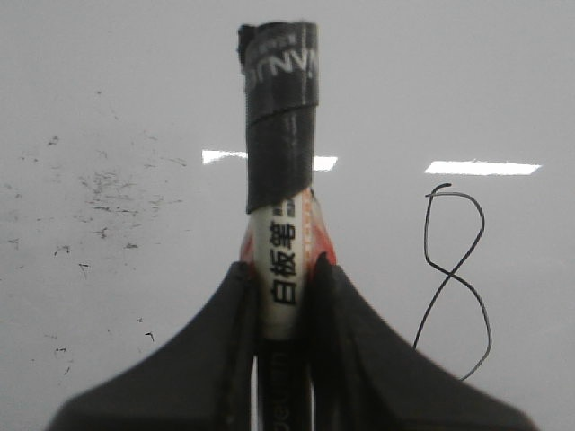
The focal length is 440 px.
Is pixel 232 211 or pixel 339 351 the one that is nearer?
pixel 339 351

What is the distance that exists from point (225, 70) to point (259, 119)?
207 millimetres

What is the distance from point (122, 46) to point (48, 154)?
0.083 meters

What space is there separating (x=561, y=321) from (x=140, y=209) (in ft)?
1.177

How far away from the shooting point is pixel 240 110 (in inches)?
12.18

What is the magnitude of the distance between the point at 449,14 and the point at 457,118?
8.0 centimetres

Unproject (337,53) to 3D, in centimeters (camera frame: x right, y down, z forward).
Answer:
(3.6, -10.5, 32.7)

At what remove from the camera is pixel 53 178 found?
279 mm

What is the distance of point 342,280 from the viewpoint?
0.357 feet

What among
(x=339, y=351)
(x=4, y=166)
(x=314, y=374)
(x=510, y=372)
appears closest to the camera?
(x=339, y=351)

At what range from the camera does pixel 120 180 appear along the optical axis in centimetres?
28.9

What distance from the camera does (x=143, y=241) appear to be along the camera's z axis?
0.965 ft

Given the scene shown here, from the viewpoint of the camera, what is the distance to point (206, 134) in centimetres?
30.4

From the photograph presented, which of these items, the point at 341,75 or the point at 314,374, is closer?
the point at 314,374

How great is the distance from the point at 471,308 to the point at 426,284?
0.047m

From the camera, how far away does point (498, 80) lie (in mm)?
361

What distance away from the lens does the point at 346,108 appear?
1.084ft

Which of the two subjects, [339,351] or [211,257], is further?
[211,257]

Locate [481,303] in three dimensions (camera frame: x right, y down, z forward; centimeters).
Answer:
(15.8, 8.9, 36.5)

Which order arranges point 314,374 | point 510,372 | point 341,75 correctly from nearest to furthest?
point 314,374 < point 341,75 < point 510,372

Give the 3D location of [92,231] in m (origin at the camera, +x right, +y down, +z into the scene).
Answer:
(-0.126, 0.023, 0.285)

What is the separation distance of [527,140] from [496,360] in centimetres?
18.5

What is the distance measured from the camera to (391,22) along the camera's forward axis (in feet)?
1.102
